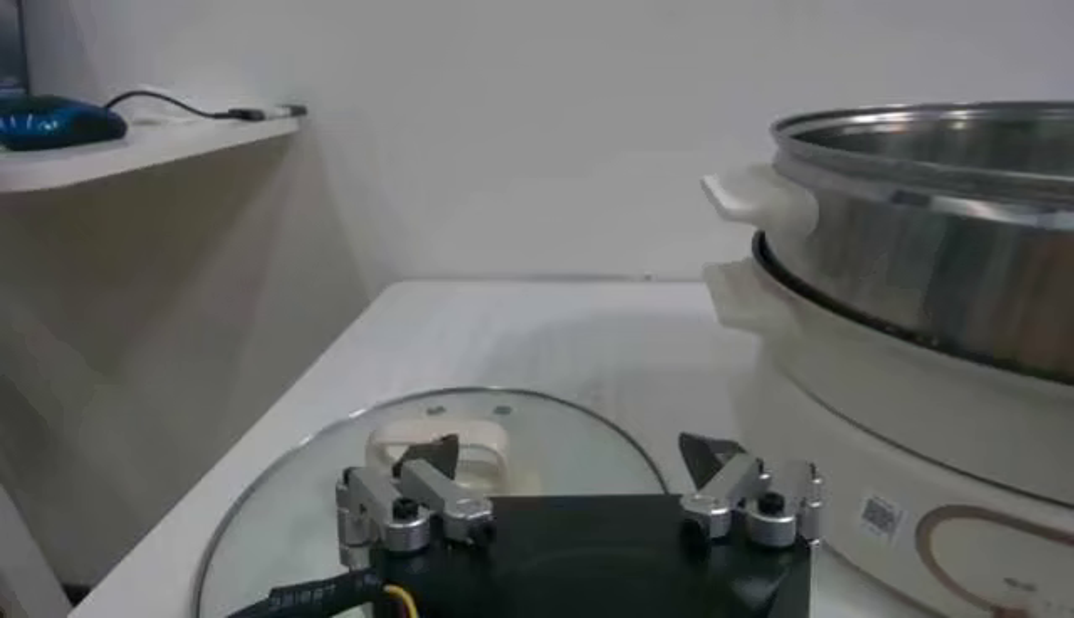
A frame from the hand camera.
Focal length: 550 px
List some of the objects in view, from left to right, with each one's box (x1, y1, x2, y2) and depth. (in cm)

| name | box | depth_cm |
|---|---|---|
| blue computer mouse | [0, 96, 128, 151] | 42.2 |
| glass pot lid | [193, 388, 666, 618] | 34.3 |
| stainless steel steamer pot | [703, 102, 1074, 383] | 20.6 |
| white electric cooker | [706, 235, 1074, 616] | 24.0 |

